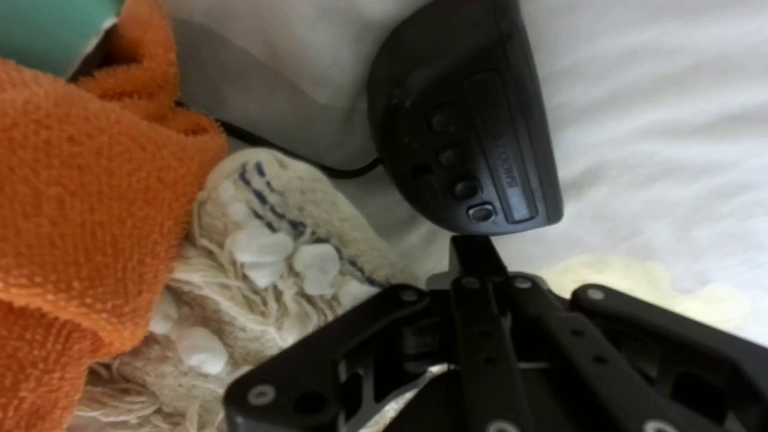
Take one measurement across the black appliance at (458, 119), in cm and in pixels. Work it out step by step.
Actual size ≈ 6.1 cm
Endpoints: (373, 137), (543, 102)
Apparent size = √((543 − 373)² + (137 − 102)²) = 174 px
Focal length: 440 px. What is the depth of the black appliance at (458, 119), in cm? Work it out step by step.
Distance = focal length × actual size ÷ apparent size = 440 × 6.1 ÷ 174 = 15.4 cm
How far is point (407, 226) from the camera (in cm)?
21.6
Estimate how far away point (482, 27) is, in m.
0.135
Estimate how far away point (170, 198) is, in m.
0.109
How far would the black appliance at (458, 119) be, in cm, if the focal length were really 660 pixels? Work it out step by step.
Distance = focal length × actual size ÷ apparent size = 660 × 6.1 ÷ 174 = 23.1 cm
